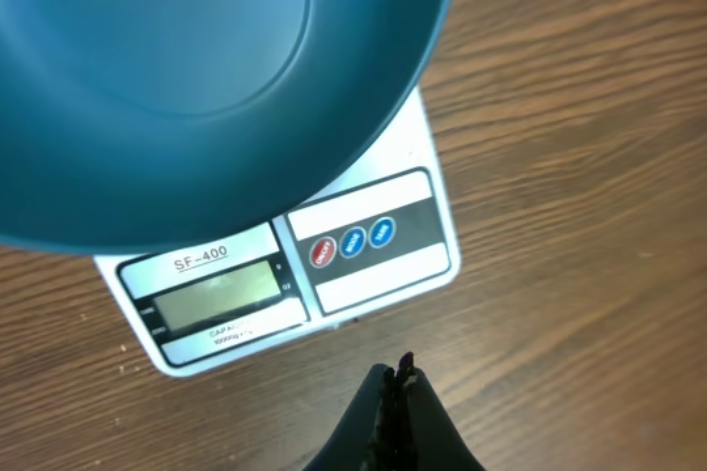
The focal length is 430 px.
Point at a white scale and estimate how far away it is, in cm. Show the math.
Pixel: (221, 298)
Endpoints: (139, 339), (442, 180)
Apparent size = √((442 - 139)² + (339 - 180)²) = 342 px
True size ≈ 15.3 cm
Distance = focal length · true size / apparent size = 430 · 15.3 / 342 = 19.2 cm
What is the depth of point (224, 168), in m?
0.14
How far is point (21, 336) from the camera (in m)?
0.19
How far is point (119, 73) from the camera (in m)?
0.15
